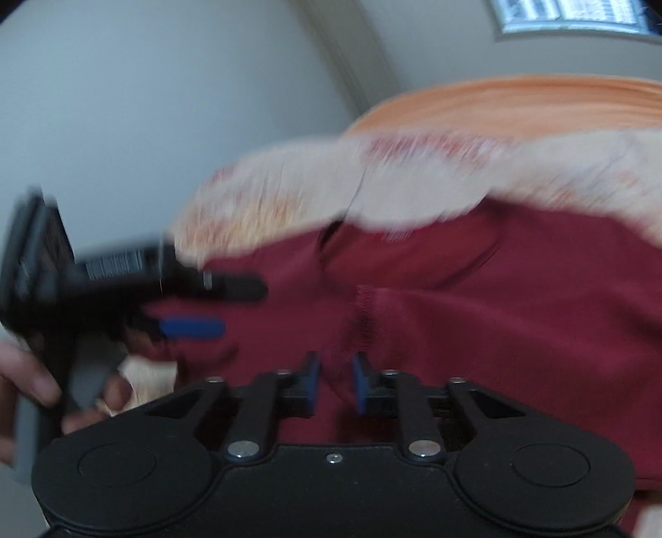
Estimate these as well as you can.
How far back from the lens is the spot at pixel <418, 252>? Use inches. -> Its depth is about 9.9 in.
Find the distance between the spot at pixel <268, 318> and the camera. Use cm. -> 29.4 cm or so.
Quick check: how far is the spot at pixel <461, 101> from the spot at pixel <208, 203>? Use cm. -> I get 81.1 cm.
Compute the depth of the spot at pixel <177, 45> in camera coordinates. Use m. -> Around 1.152 m.
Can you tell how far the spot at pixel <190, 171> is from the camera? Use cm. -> It's 141.5 cm away.
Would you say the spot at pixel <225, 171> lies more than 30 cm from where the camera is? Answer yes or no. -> Yes
